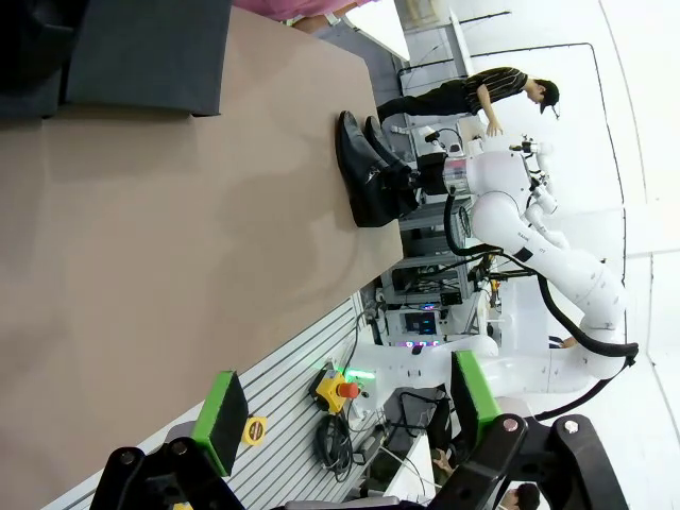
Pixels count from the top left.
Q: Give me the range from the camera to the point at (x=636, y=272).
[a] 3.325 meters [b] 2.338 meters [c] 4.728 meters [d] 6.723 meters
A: [a] 3.325 meters
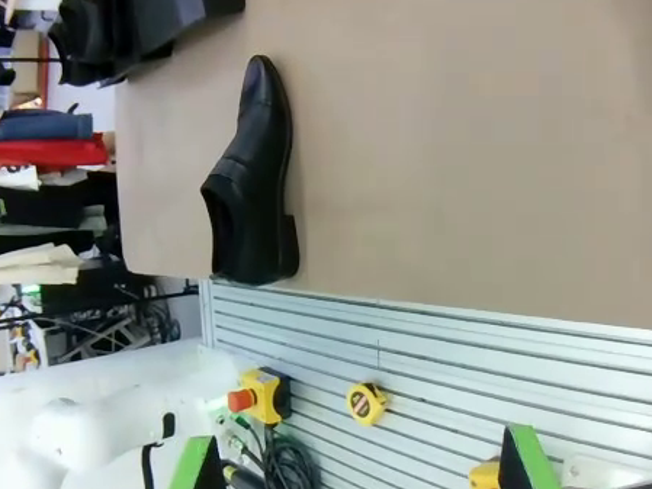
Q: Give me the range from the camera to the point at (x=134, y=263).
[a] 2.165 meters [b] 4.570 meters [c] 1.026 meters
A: [c] 1.026 meters
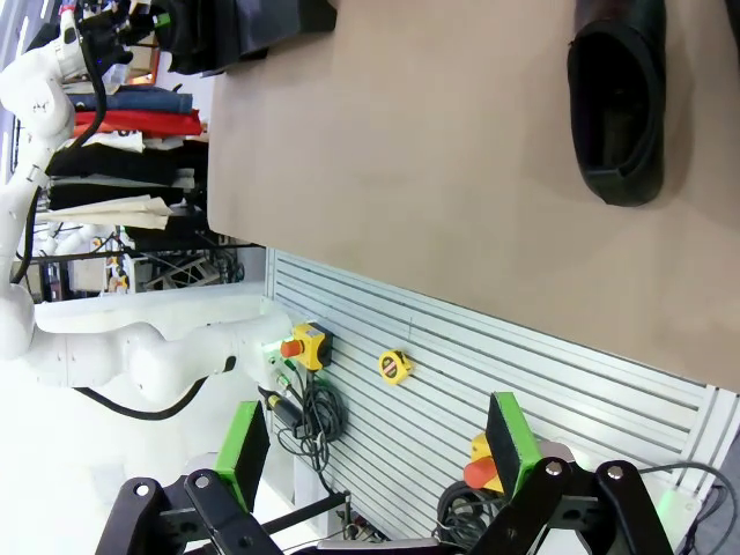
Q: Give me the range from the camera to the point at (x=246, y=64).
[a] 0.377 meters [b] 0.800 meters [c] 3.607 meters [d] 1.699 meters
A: [b] 0.800 meters
